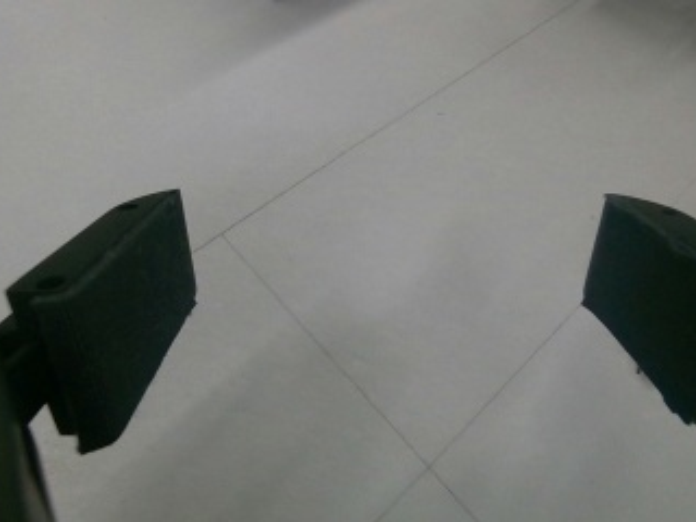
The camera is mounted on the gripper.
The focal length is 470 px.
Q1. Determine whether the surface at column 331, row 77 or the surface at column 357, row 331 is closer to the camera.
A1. the surface at column 357, row 331

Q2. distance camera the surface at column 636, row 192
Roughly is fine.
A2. 16 cm

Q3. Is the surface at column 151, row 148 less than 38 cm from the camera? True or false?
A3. true

